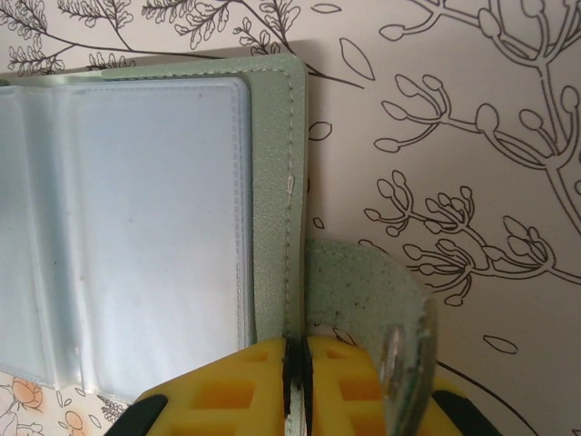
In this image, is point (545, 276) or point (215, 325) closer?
point (545, 276)

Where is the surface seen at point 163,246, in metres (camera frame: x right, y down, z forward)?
(-0.035, 0.008, 0.097)

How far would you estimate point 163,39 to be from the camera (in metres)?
0.093

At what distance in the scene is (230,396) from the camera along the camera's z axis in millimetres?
70

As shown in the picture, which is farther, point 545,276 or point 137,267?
point 137,267

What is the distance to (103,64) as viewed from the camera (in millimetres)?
101

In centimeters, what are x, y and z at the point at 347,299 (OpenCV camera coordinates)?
(1.3, 1.9, 8.5)

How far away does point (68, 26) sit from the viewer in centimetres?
10.3

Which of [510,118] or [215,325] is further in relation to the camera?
[215,325]

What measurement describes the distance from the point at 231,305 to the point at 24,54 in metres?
0.104

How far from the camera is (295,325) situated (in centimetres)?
8.9

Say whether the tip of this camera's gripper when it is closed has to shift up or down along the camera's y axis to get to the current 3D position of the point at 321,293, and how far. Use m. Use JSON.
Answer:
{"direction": "up", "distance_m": 0.017}

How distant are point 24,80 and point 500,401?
0.526 feet

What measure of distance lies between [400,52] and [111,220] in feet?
0.286

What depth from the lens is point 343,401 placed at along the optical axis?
2.36 inches

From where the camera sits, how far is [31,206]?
0.108m

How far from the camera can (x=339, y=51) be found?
7.8 centimetres

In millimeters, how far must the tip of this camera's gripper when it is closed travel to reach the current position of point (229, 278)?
27

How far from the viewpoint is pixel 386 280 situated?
0.265 feet

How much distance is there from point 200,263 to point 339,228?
0.038 metres

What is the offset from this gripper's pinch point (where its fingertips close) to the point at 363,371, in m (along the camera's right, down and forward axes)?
(0.013, -0.005, -0.022)

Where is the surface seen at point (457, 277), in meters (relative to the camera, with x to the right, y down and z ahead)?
(0.036, 0.013, 0.077)

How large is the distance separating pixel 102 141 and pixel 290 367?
80 mm

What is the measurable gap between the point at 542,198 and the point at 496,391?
0.044 metres

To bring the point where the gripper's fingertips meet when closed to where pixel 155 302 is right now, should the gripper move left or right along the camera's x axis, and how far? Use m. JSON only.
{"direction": "left", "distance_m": 0.041}
